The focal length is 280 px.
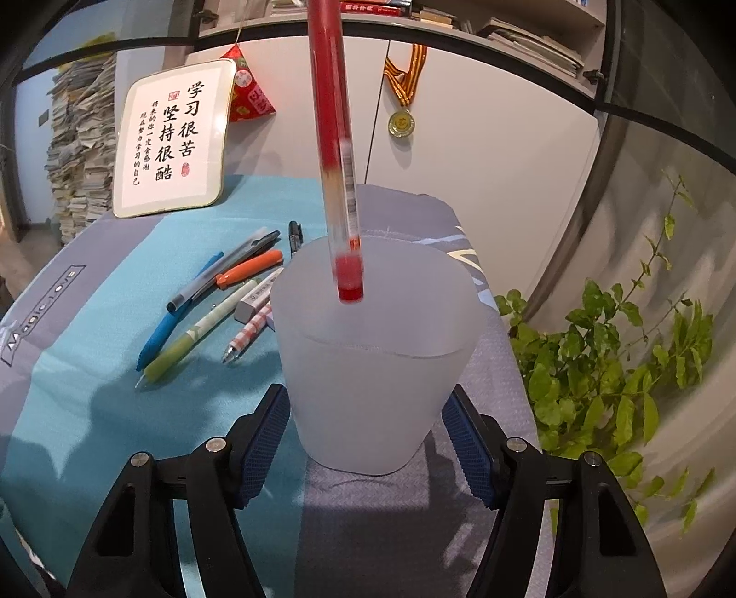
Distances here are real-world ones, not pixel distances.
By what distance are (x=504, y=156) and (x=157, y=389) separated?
2.310 feet

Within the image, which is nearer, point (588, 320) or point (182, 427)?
point (182, 427)

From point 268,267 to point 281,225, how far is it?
3.29 inches

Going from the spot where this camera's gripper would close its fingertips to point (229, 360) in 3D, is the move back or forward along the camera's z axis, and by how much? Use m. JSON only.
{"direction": "forward", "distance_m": 0.041}

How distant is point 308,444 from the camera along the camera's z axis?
0.396 ft

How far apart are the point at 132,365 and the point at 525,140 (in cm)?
74.5

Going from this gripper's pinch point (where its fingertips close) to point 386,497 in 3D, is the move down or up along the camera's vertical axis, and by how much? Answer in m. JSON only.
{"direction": "down", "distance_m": 0.057}

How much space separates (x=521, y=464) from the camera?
0.065 metres

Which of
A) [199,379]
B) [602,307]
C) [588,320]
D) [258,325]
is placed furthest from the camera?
[588,320]

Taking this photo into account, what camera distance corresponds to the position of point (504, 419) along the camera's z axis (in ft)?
0.543

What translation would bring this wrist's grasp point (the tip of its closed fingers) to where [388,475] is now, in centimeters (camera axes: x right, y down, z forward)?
(1.1, 4.8, 0.4)

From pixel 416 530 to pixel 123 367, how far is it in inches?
8.40

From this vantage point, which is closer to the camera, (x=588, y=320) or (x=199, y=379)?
(x=199, y=379)

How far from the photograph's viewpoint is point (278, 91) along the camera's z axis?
46.4 cm

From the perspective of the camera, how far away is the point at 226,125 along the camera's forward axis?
29.3cm

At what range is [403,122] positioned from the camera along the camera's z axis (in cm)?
48.7

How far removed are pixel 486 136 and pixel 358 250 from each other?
61.0 centimetres

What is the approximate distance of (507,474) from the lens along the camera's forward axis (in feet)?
0.216

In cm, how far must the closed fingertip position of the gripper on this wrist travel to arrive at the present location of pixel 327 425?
3.3

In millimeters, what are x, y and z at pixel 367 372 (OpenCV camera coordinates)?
(0, 17, 81)

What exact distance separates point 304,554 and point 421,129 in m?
0.670

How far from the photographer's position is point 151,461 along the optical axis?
2.41 inches

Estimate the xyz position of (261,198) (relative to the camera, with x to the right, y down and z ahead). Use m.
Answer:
(-0.148, -0.165, 0.361)

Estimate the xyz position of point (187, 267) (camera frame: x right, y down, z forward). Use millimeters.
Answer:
(-171, -45, 232)

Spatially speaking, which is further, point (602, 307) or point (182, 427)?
point (602, 307)

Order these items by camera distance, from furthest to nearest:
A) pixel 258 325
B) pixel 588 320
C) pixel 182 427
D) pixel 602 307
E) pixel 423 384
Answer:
pixel 588 320, pixel 602 307, pixel 258 325, pixel 182 427, pixel 423 384

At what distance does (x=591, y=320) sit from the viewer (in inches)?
12.40
